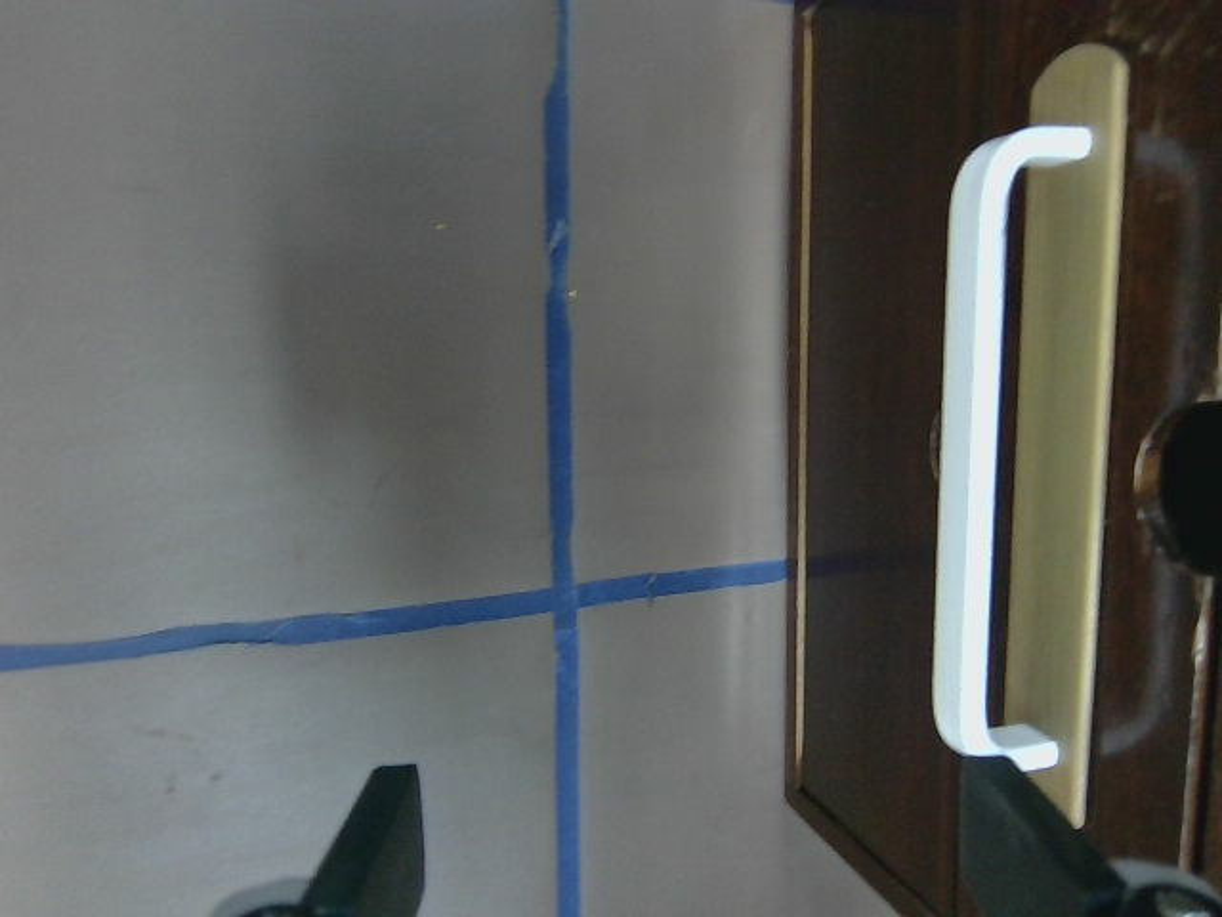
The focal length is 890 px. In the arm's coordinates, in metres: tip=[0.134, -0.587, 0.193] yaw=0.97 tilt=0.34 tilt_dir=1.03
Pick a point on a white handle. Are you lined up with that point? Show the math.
White handle: pixel (986, 176)
Going straight down, the gripper lands at: (482, 567)
Gap right in the picture ~ 0.097 m
Gap up in the picture ~ 0.119 m
Picture right, in the arm's axes = (cos(yaw), sin(yaw)) = (cos(0.97), sin(0.97)) = (0.565, 0.825)
Picture up, in the arm's axes = (-sin(yaw), cos(yaw)) = (-0.825, 0.565)
Move = gap right * picture right + gap up * picture up = 0.097 * (0.565, 0.825) + 0.119 * (-0.825, 0.565) = (-0.043, 0.147) m
New position = tip + move = (0.134, -0.587) + (-0.043, 0.147) = (0.091, -0.440) m
Length of the move = sqrt((-0.043)**2 + 0.147**2) = 0.153 m
Lined up (within 0.02 m)? 0.153 >= 0.02, so no
